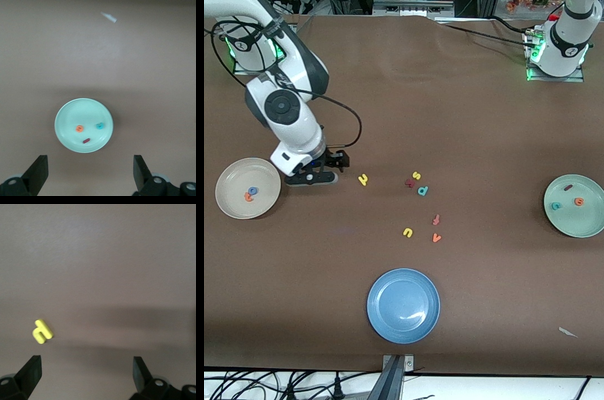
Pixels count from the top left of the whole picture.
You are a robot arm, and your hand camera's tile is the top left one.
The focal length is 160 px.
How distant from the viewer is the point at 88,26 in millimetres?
503

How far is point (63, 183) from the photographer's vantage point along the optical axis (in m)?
0.61

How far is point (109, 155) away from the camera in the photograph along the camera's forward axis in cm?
58.6

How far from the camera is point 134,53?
0.52 metres

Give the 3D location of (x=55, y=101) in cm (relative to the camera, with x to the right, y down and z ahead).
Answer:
(-14.7, 1.2, 54.9)

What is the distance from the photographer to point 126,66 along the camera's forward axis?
1.724 feet

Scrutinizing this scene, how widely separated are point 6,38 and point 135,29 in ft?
1.35

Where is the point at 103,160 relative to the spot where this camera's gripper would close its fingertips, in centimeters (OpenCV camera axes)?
(2.7, 17.0, 42.6)

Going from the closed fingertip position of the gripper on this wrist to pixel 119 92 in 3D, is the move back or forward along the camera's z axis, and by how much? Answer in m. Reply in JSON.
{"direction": "forward", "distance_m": 0.378}

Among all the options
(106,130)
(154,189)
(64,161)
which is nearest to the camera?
(154,189)

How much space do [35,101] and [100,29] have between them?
1.069 ft

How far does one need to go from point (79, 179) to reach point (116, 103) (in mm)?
333

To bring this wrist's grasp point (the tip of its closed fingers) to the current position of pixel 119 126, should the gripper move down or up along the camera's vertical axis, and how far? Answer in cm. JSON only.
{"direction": "down", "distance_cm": 3.6}

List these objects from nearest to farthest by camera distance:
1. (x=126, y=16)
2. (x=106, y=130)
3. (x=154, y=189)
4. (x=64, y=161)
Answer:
(x=154, y=189)
(x=126, y=16)
(x=106, y=130)
(x=64, y=161)

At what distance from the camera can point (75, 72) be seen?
530 mm

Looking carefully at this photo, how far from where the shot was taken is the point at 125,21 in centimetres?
50.0

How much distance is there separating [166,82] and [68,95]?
1.107 feet

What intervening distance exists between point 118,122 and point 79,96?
0.543ft

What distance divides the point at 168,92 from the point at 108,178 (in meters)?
0.39

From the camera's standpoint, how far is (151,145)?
22.77 inches

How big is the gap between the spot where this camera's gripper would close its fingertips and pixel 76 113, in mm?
395

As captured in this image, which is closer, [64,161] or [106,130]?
[106,130]

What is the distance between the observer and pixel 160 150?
0.58m

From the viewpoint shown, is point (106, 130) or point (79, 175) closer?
point (106, 130)

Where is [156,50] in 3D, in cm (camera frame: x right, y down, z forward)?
(19.2, -15.7, 51.5)

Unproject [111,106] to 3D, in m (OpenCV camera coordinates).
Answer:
(0.046, 0.028, 0.551)
